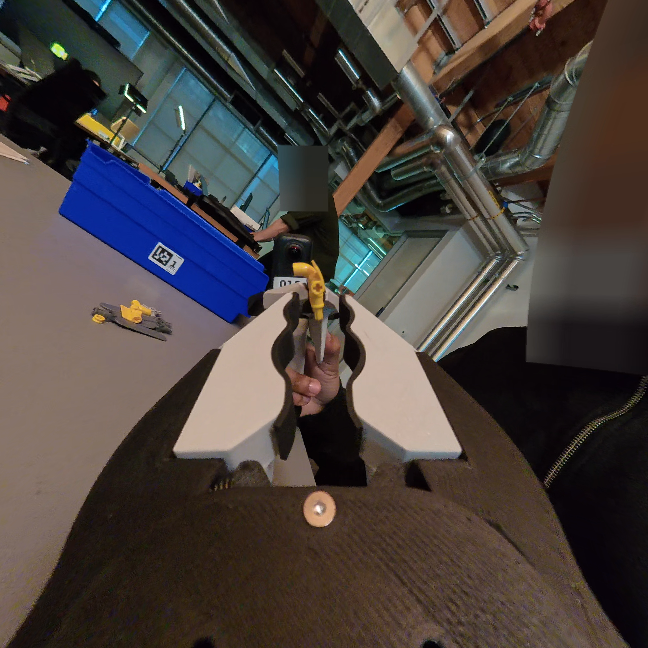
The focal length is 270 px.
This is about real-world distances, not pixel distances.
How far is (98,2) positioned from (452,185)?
647.5 cm

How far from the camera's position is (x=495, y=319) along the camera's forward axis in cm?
287.1

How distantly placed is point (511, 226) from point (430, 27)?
2.012 meters

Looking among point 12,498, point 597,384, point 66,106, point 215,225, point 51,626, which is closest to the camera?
point 51,626

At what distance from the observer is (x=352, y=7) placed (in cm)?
197.7

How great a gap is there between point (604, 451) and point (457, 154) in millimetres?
2766

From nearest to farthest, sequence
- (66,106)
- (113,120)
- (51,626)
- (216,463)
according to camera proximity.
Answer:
(51,626), (216,463), (66,106), (113,120)

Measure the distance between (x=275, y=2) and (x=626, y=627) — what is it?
200.76 inches

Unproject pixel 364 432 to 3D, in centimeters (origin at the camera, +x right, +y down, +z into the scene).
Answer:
(1.0, 2.8, 7.0)

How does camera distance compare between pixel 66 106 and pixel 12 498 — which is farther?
pixel 66 106

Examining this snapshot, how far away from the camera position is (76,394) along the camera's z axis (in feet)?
0.517

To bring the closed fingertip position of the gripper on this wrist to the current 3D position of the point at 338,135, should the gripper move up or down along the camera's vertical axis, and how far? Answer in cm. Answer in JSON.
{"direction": "up", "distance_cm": 286.2}

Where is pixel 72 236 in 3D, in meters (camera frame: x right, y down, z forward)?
(-0.305, -0.106, 0.331)

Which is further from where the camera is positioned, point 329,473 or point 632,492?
point 329,473

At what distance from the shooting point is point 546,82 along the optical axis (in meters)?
2.269

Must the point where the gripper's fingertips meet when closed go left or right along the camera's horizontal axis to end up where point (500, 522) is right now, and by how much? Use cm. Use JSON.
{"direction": "right", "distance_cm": 3.4}

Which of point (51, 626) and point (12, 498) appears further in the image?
point (12, 498)

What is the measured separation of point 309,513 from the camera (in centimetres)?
5.0

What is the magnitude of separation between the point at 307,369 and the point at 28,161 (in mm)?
604

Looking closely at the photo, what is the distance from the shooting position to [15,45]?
3.947 meters

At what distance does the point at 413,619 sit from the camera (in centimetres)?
3.9

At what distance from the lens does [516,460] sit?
62 mm

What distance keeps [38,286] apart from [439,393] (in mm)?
295

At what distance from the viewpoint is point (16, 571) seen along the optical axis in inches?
3.51

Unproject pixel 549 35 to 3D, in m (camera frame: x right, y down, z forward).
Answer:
(1.701, -2.173, 2.046)

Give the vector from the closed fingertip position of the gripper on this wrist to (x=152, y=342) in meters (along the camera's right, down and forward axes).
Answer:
(-0.161, 0.032, 0.102)

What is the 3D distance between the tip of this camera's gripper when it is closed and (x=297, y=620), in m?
0.127
